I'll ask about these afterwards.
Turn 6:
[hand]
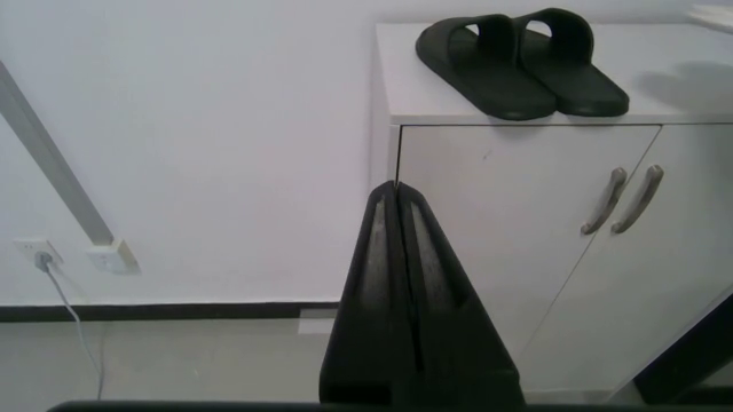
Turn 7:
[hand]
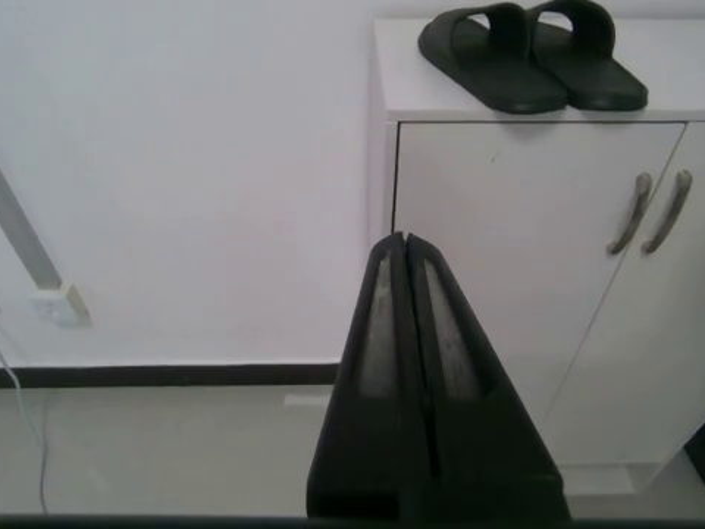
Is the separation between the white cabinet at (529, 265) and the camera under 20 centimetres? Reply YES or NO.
NO
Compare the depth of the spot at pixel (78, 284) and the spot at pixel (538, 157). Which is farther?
the spot at pixel (78, 284)
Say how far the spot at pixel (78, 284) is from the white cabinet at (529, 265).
68.7 centimetres
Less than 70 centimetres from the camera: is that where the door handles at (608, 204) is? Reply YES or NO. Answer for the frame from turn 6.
YES
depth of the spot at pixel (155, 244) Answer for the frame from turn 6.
72.0 centimetres
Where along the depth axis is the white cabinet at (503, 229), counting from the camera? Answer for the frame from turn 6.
38.1 centimetres
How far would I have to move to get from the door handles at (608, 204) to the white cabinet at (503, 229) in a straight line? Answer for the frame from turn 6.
9.9 centimetres
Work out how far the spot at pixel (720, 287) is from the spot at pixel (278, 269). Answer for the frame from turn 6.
71.3 centimetres
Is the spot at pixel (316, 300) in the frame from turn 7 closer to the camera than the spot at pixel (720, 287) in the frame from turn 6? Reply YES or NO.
NO
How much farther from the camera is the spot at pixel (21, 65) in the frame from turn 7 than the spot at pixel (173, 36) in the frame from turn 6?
7.9 centimetres
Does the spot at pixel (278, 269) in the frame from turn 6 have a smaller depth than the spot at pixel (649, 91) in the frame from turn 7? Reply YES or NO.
NO
